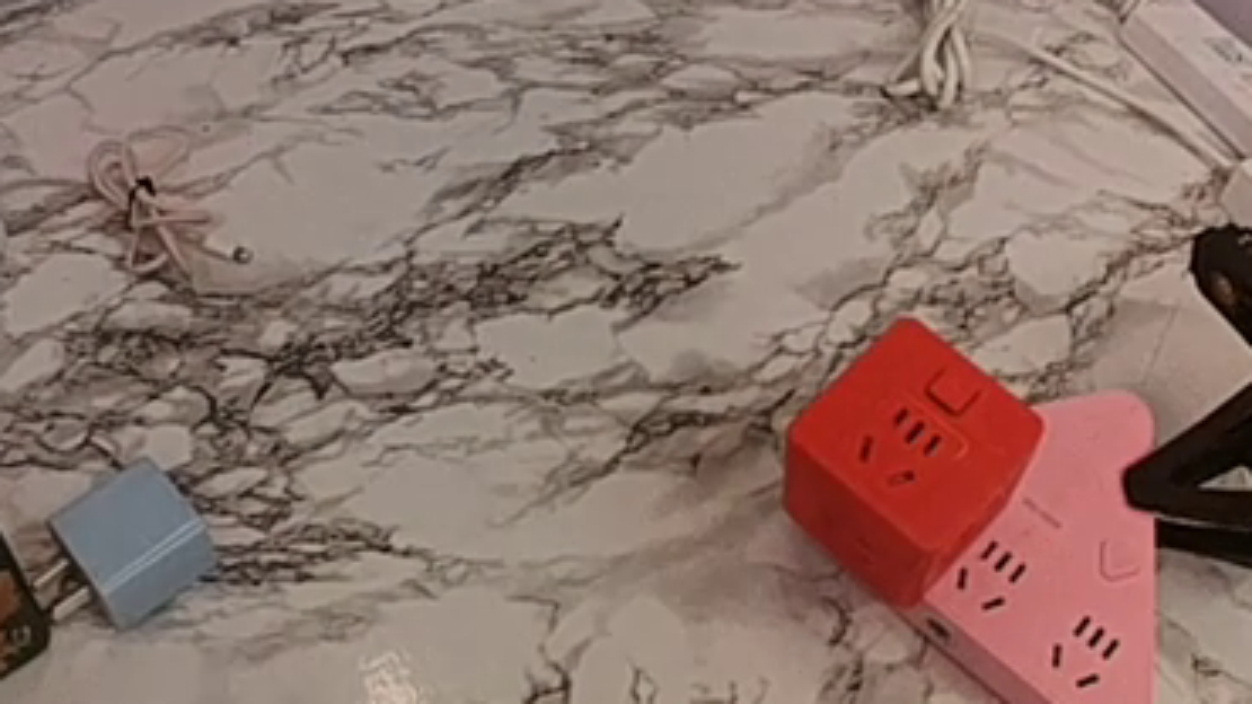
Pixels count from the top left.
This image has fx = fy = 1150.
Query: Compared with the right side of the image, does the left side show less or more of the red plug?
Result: less
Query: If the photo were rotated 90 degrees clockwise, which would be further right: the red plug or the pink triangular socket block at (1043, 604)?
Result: the red plug
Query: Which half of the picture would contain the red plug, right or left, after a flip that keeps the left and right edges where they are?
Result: right
